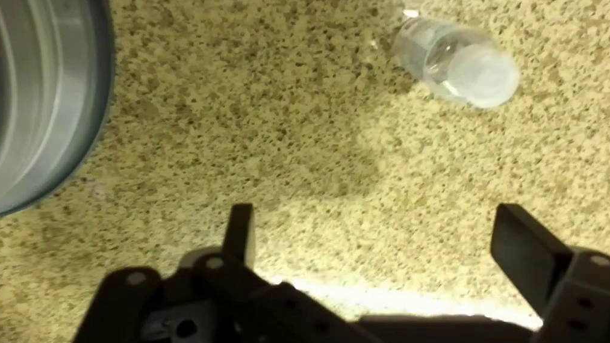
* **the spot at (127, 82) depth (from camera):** 273 millimeters
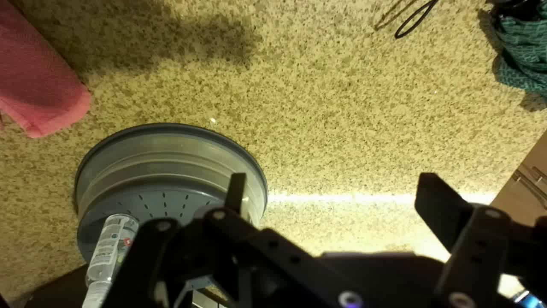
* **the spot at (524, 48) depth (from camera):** 345 millimeters
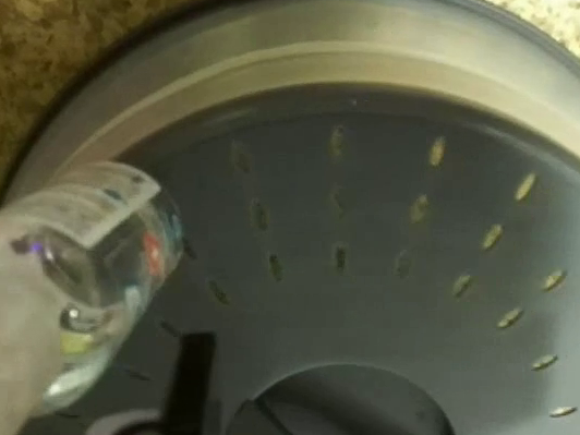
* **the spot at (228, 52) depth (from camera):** 235 millimeters
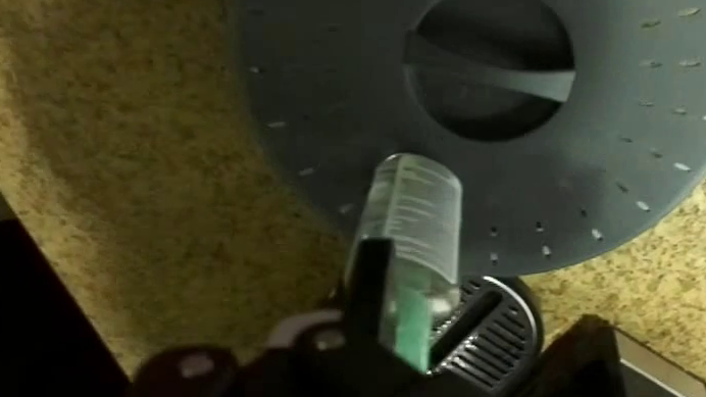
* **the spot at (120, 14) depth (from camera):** 399 millimeters
